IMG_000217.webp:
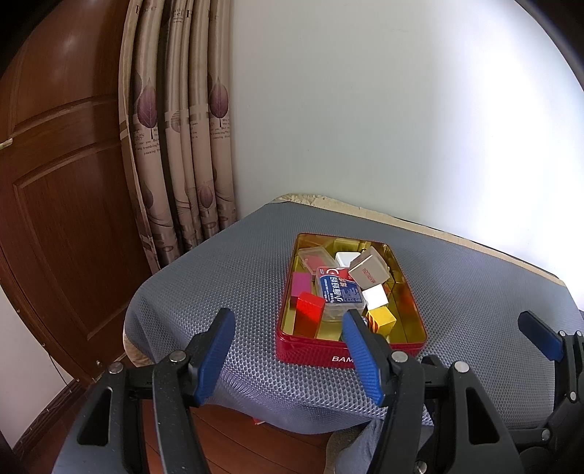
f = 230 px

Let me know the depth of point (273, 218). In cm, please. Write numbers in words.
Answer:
sixty-three centimetres
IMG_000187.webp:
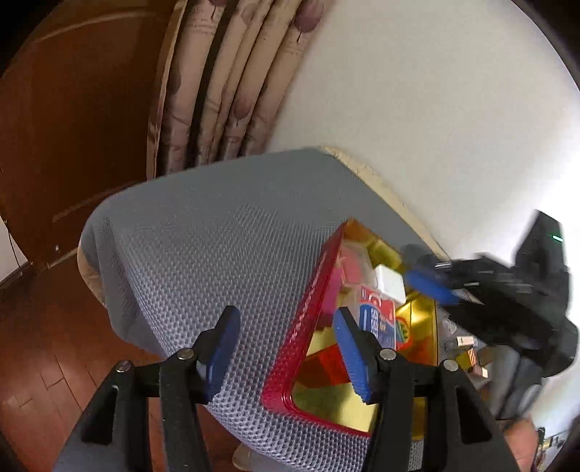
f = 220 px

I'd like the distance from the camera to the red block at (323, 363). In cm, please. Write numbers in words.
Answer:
seventeen centimetres
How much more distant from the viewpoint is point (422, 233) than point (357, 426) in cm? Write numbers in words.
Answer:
thirty-three centimetres
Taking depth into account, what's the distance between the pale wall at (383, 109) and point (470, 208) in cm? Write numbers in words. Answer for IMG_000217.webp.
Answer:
forty-one centimetres
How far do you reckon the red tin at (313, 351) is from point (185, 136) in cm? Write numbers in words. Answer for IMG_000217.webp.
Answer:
seventy-eight centimetres
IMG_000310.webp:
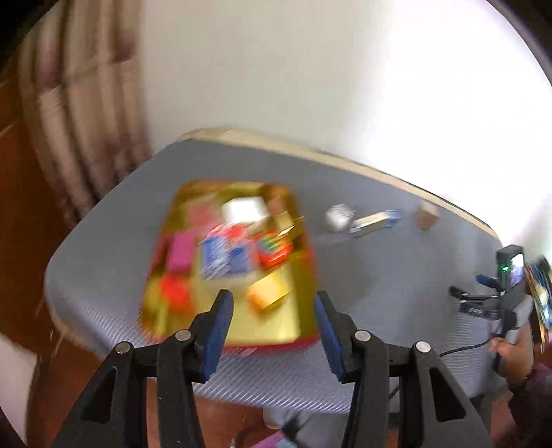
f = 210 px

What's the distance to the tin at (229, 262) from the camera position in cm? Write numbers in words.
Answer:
twenty-five centimetres
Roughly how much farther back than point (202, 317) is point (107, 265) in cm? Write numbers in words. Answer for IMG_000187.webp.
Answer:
five centimetres
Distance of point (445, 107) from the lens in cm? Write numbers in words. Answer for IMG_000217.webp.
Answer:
forty-five centimetres
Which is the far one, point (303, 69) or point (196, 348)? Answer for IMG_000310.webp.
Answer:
point (303, 69)
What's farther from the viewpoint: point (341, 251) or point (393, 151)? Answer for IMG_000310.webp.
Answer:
point (393, 151)
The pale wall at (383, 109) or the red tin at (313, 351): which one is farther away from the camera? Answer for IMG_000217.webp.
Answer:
the pale wall
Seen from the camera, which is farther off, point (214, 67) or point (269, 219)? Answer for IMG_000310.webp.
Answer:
point (214, 67)
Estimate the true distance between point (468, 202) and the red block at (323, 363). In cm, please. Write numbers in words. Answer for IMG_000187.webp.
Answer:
fifty-eight centimetres
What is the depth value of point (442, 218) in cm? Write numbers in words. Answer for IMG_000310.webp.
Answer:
forty-five centimetres
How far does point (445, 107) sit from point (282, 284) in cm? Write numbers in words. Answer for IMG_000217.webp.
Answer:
sixty-seven centimetres
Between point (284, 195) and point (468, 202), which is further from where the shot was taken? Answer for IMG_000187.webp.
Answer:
point (468, 202)
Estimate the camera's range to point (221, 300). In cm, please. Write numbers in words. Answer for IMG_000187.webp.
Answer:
twenty-two centimetres
